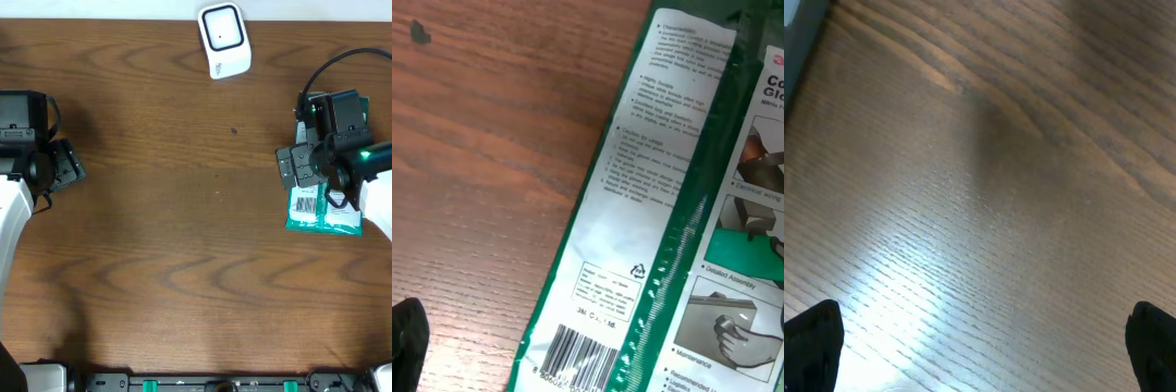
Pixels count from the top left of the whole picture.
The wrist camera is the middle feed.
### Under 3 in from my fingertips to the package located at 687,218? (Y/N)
N

